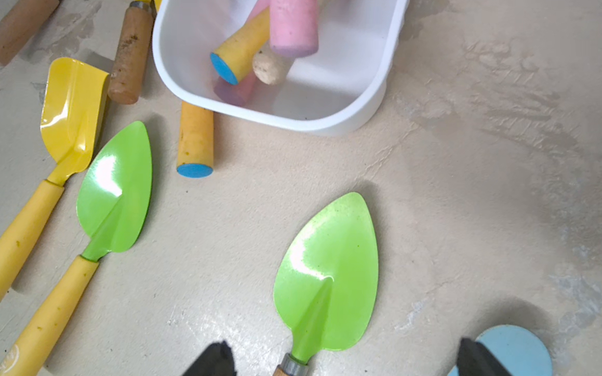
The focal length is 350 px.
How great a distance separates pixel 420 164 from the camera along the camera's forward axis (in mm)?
247

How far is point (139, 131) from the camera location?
1.014 feet

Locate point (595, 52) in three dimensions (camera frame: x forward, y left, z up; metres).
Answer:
(0.217, -0.205, 0.088)

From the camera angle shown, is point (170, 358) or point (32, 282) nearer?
point (170, 358)

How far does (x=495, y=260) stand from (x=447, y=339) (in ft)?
0.190

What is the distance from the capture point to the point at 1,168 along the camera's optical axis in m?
0.376

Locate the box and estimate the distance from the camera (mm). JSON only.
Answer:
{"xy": [282, 121], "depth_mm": 214}

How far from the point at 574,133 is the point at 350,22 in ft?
0.597

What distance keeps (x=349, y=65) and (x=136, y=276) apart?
0.781 feet

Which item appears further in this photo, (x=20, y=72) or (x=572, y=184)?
(x=20, y=72)

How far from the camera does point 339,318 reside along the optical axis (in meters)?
0.251

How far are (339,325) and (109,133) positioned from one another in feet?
0.850

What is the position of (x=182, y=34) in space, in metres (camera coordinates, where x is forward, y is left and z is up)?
(0.270, 0.088, 0.108)

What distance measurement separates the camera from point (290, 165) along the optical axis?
0.921 ft

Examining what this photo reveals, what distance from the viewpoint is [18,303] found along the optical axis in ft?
1.141

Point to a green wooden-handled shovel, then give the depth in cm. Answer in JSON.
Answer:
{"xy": [327, 269], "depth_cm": 25.5}

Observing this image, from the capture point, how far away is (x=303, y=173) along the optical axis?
0.907ft

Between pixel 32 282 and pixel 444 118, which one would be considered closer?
pixel 444 118

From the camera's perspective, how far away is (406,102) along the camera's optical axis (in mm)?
254
